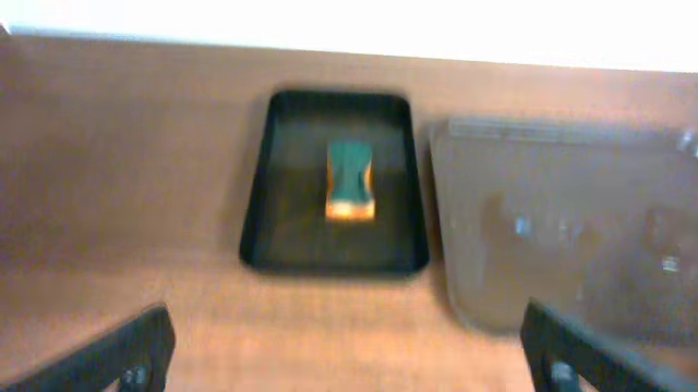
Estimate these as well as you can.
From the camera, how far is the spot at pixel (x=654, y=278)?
Depth: 38.3 cm.
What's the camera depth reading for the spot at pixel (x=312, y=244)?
I'd say 38.4 cm.
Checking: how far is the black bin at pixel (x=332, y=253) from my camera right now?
Its depth is about 37.9 cm.
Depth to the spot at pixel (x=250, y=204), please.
37.4 cm.
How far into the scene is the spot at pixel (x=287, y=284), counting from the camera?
The spot at pixel (x=287, y=284) sits about 36.0 cm away.
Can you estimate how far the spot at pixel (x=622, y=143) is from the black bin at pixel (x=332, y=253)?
My estimate is 43.8 cm.
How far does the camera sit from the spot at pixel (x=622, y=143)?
49.1 cm or so.
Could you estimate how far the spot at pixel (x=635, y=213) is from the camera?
The spot at pixel (x=635, y=213) sits about 42.9 cm away.
